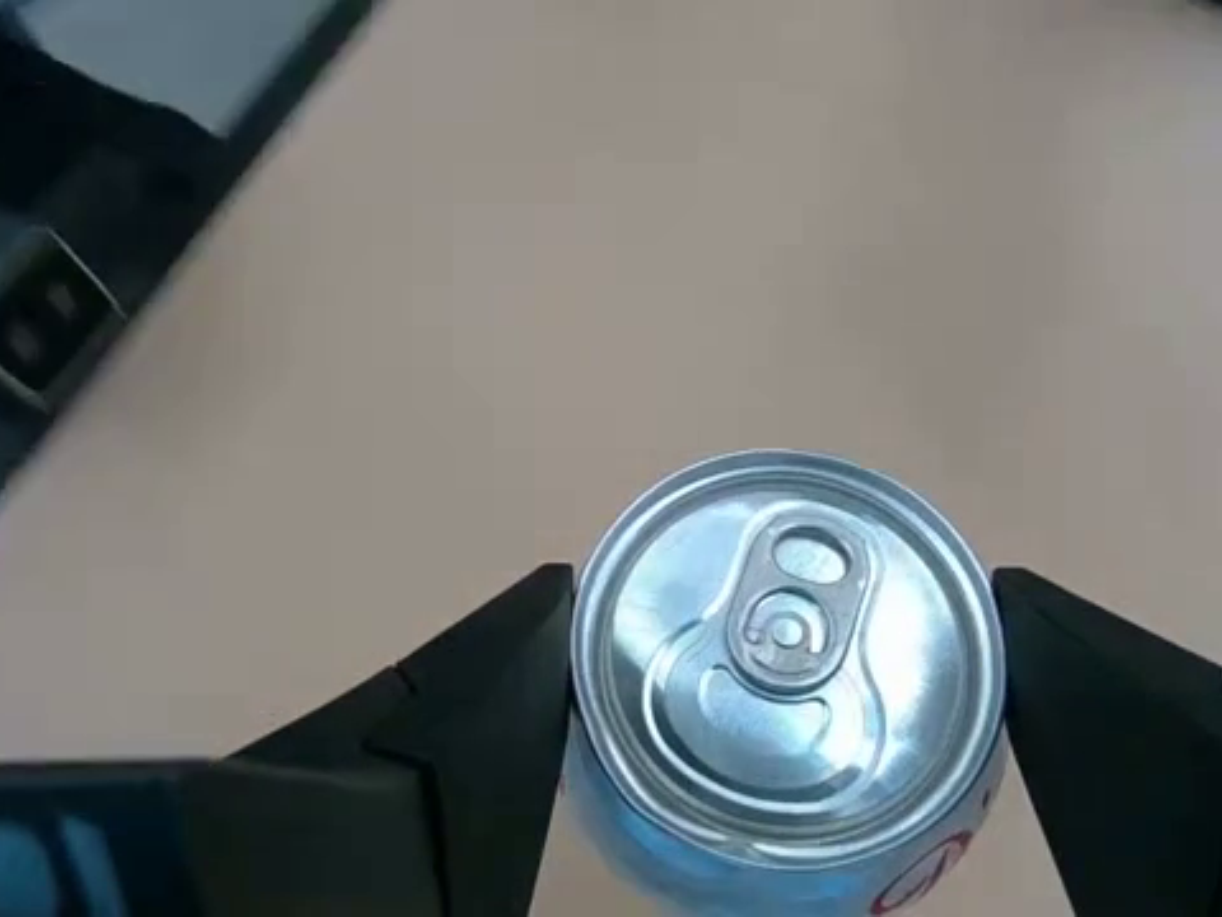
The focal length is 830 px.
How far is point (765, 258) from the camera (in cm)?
35.7
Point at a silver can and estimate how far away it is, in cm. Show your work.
Pixel: (790, 750)
Edges: (576, 683), (1004, 683)
Size in the image = 1004 − 576 = 428 px
True size ≈ 5.0 cm
Depth = focal length × true size / size in the image = 830 × 5.0 / 428 = 9.7 cm
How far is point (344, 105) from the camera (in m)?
0.362
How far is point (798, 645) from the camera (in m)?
0.100
